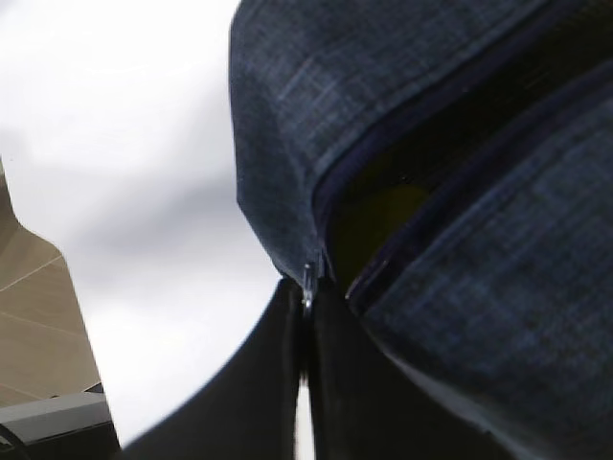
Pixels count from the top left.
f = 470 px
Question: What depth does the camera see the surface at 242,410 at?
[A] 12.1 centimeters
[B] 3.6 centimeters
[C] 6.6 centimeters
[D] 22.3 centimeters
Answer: [C] 6.6 centimeters

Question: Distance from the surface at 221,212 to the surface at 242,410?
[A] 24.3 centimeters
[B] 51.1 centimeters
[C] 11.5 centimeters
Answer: [A] 24.3 centimeters

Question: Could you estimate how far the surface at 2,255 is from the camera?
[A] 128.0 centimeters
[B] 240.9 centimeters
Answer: [A] 128.0 centimeters

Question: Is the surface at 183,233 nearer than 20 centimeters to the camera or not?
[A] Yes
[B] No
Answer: [B] No

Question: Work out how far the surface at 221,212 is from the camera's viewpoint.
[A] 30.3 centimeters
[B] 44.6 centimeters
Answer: [A] 30.3 centimeters

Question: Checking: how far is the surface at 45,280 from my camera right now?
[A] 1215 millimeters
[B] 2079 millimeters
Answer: [A] 1215 millimeters

